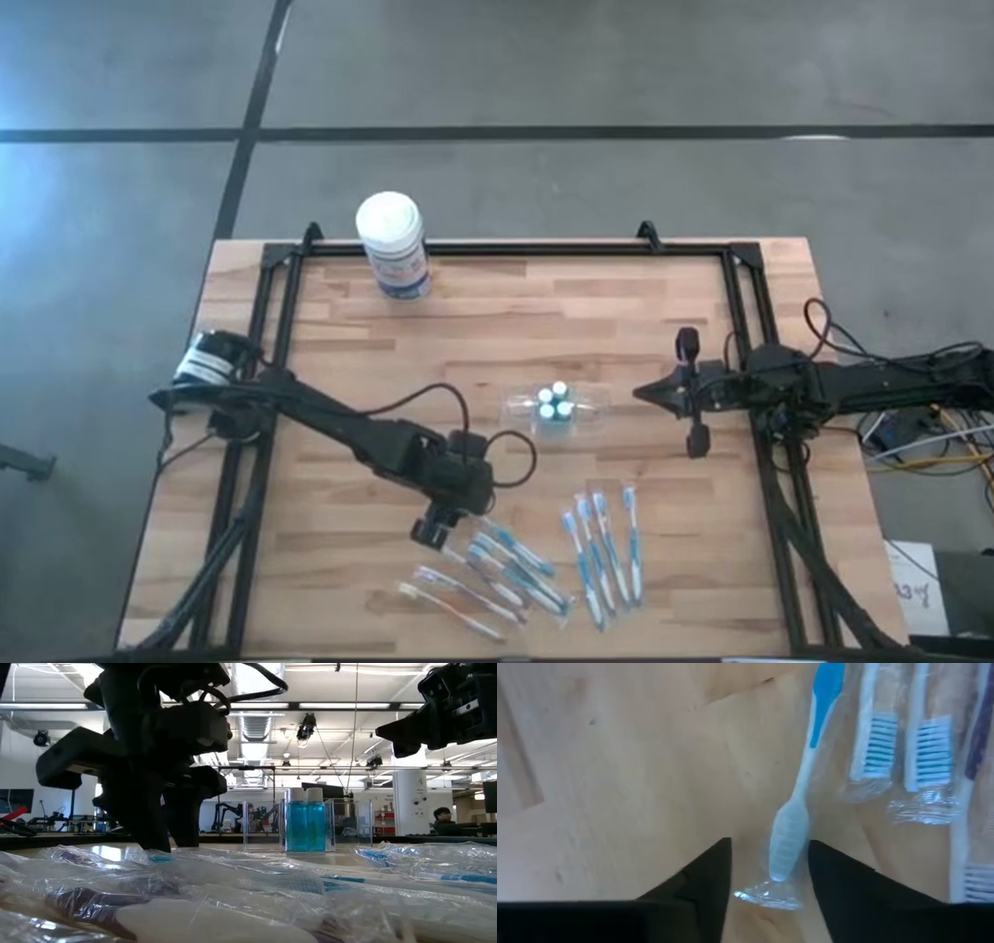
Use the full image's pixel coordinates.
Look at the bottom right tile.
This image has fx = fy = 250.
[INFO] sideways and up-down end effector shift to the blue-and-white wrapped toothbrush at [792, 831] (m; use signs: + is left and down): [-0.01, +0.00]
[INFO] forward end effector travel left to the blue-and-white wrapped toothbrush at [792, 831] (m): 0.01
